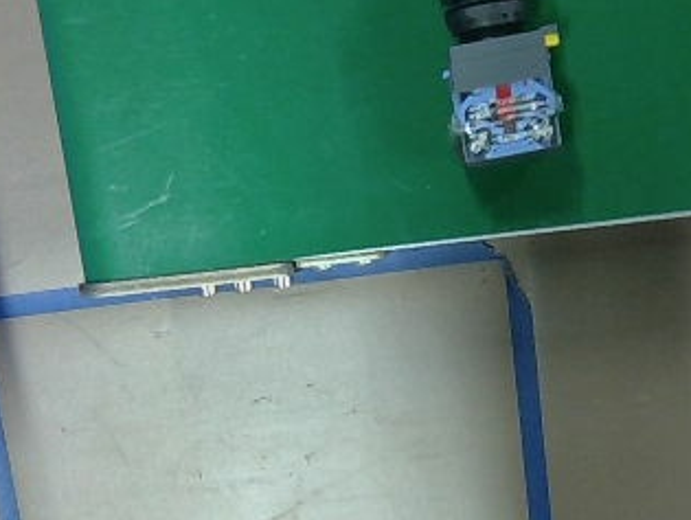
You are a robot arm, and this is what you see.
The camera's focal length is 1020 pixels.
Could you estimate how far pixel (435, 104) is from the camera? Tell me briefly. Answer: The camera depth at pixel (435, 104) is 368 mm.
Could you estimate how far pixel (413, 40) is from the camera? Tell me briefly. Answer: The camera depth at pixel (413, 40) is 367 mm.
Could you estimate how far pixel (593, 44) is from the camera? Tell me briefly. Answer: The camera depth at pixel (593, 44) is 362 mm.
